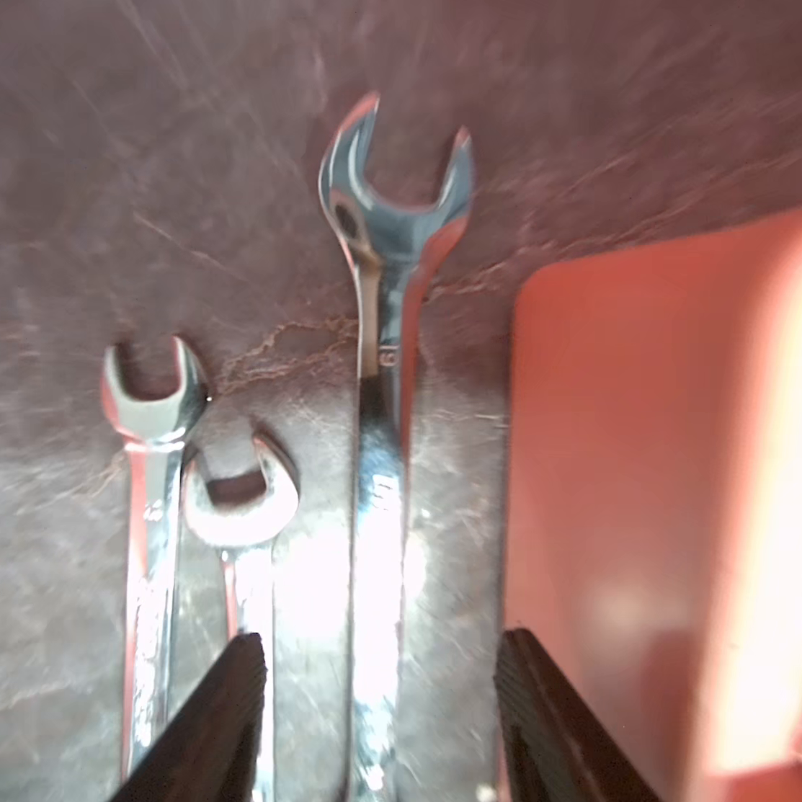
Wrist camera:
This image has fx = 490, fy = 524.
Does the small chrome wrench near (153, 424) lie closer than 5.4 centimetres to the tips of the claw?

no

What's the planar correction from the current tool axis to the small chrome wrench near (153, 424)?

left: 5.9 centimetres, up: 2.1 centimetres

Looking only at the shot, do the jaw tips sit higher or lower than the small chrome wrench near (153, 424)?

lower

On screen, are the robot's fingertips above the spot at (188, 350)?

no

